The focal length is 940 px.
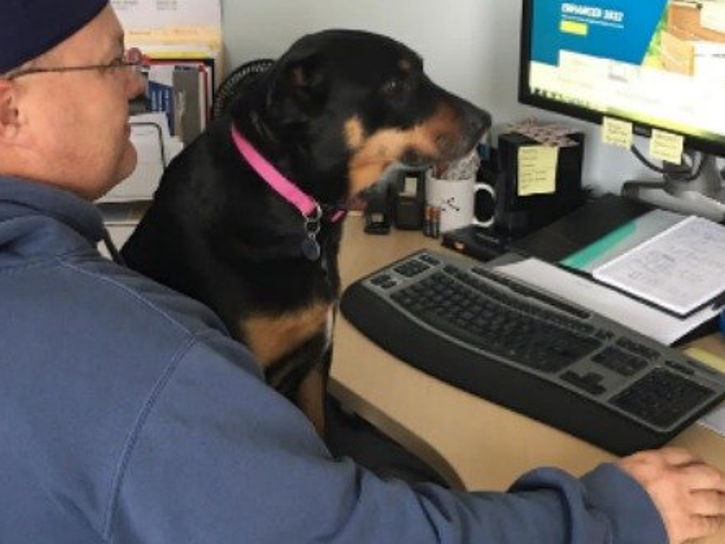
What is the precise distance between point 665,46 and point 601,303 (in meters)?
0.44

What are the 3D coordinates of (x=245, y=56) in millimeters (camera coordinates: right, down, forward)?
(-258, -477, 2063)

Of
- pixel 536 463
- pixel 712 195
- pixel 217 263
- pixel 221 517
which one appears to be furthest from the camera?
pixel 712 195

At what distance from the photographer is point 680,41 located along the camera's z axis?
154cm

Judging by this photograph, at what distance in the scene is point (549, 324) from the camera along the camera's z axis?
1.40 m

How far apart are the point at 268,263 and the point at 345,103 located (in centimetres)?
27

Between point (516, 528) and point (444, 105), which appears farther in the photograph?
point (444, 105)

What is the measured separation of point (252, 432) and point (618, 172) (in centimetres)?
132

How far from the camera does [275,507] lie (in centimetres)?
74

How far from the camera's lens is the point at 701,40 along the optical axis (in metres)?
1.51

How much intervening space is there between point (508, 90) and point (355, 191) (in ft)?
2.07

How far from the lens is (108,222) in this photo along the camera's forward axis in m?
2.09

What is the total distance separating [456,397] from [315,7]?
3.40 feet

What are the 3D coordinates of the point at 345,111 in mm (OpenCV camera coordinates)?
(-26, -243, 1422)

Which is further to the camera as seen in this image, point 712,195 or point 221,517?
point 712,195

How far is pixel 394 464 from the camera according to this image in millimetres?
1544

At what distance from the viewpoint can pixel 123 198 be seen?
2095 millimetres

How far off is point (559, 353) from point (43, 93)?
777mm

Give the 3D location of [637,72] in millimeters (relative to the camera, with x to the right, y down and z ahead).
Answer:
(466, -338, 1617)

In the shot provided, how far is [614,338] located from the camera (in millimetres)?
1347

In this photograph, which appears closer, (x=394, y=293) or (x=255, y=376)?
(x=255, y=376)

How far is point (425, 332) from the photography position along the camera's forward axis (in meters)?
1.41

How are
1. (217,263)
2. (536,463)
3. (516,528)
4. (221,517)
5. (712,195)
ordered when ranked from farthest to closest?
(712,195)
(217,263)
(536,463)
(516,528)
(221,517)
